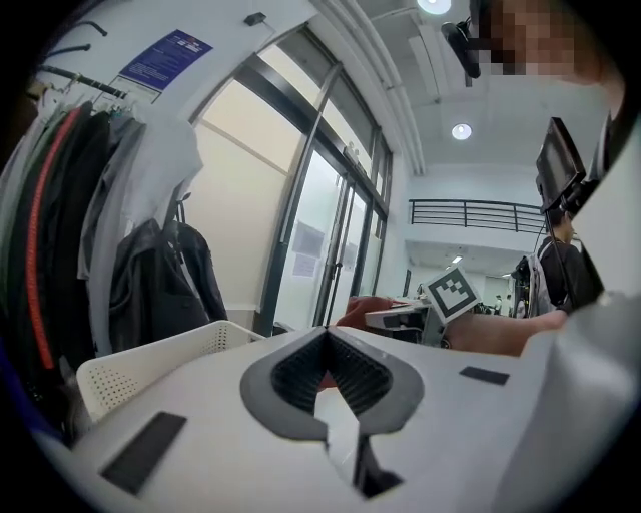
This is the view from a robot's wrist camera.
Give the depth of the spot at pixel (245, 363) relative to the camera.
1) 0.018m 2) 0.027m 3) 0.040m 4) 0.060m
4
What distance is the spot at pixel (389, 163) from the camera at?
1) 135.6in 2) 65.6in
1
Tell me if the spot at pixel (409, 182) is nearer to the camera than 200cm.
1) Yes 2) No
2
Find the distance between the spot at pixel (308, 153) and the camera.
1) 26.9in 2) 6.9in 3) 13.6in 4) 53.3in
4
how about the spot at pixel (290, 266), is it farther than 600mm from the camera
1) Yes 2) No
1
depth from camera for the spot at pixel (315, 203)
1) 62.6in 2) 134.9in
1
